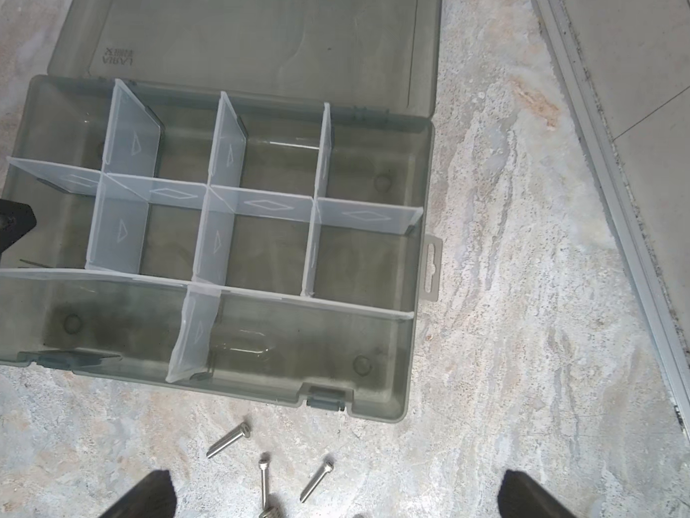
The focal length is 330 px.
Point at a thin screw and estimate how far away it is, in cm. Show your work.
Position in the image: (243, 432)
Edges: (206, 456), (249, 427)
Size in pixels = √((249 − 206)² + (456 − 427)²) = 52 px
Physical size ≈ 4.0 cm
Distance = focal length × physical size / size in pixels = 330 × 4.0 / 52 = 25.4 cm
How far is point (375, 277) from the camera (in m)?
0.277
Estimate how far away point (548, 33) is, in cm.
29.8
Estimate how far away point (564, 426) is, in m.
0.266
